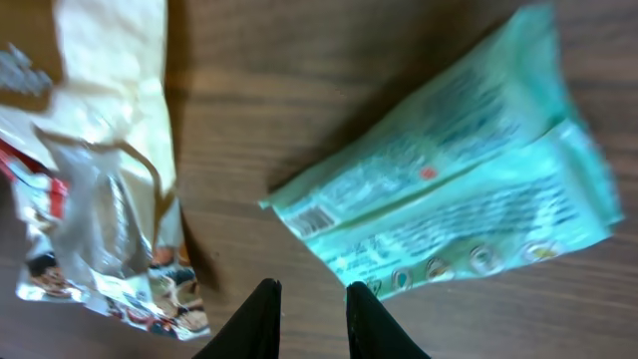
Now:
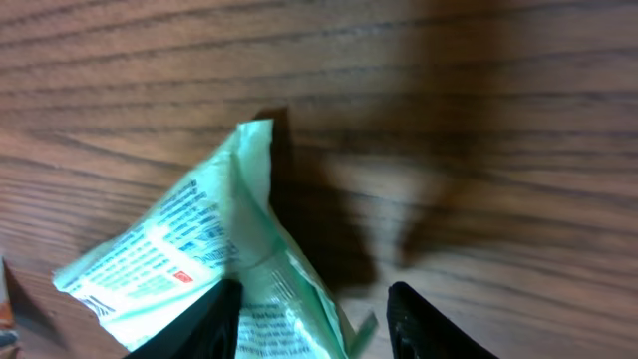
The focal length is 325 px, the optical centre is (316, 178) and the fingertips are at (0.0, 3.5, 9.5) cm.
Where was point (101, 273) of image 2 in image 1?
[338, 181]
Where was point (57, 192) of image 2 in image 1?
[258, 126]
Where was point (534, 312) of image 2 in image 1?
out of view
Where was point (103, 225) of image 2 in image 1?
[302, 155]
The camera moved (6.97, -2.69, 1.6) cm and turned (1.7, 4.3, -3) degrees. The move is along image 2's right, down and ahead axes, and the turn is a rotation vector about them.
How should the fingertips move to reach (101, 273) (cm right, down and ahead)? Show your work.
Same point in image 1: (338, 181)
Lens distortion: small
Without the rotation = (338, 181) rotated by (-1.7, -4.3, 3) degrees = (313, 191)
Parallax in x = 313 − 101 = 212 px
Pixels from centre = 313 − 316 = -3 px
Depth = (focal length × move right − pixels from centre × move ahead) / parallax = (325 × 6.97 − (-3) × 1.6) / 212 = (2265.25 − (-4.8)) / 212 = 2270.05 / 212 = 10.7 cm
Right of the camera = (x − centre x) × depth / focal length = (101 − 316) × 10.7 / 325 = -7.1 cm
Down from the camera = (y − centre y) × depth / focal length = (273 − 178) × 10.7 / 325 = 3.1 cm
From the fingertips = (right, down, depth) − fingertips = (-7.1, 3.1, 10.7) − (0.0, 3.5, 9.5) = (-7.1, -0.4, 1.2) cm
Between the fingers? no
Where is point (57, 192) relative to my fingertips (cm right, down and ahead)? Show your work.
Same point in image 1: (258, 126)
Lens distortion: small
Without the rotation = (258, 126) rotated by (-1.7, -4.3, 3) degrees = (235, 131)
Parallax in x = 235 − 57 = 178 px
Pixels from centre = 235 − 316 = -81 px
Depth = (focal length × move right − pixels from centre × move ahead) / parallax = (325 × 6.97 − (-81) × 1.6) / 178 = (2265.25 − (-129.6)) / 178 = 2394.85 / 178 = 13.5 cm
Right of the camera = (x − centre x) × depth / focal length = (57 − 316) × 13.5 / 325 = -10.8 cm
Down from the camera = (y − centre y) × depth / focal length = (192 − 178) × 13.5 / 325 = 0.6 cm
From the fingertips = (right, down, depth) − fingertips = (-10.8, 0.6, 13.5) − (0.0, 3.5, 9.5) = (-10.8, -2.9, 4.0) cm
Between the fingers? no
